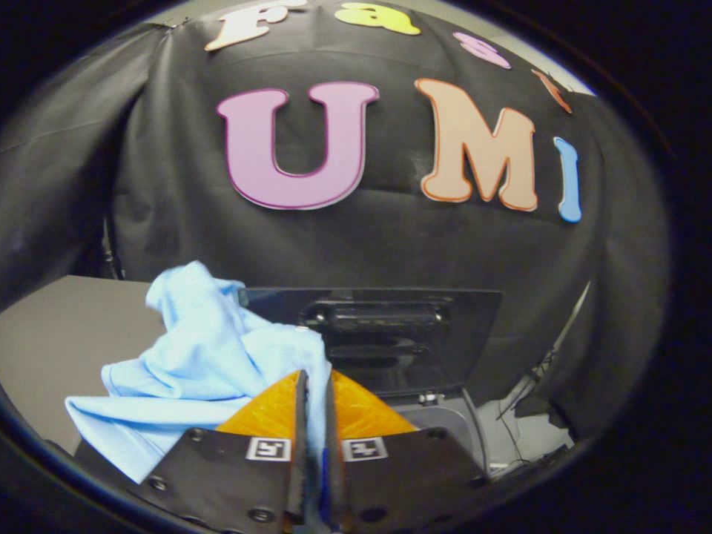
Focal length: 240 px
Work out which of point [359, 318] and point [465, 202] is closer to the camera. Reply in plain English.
Between point [359, 318] and point [465, 202], the one closer to the camera is point [359, 318].
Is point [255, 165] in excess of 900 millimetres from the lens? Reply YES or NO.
NO
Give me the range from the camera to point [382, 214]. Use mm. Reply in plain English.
From the lens, point [382, 214] is about 453 millimetres away.
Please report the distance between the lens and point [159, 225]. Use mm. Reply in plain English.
Seen from the camera, point [159, 225] lies at a depth of 417 millimetres.
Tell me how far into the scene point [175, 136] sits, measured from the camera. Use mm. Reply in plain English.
The distance from the camera to point [175, 136] is 351 millimetres.
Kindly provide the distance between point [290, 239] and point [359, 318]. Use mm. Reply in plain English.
The distance separating point [290, 239] and point [359, 318] is roughly 273 millimetres.
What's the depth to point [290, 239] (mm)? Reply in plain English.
From the look of it, point [290, 239] is 477 millimetres from the camera.
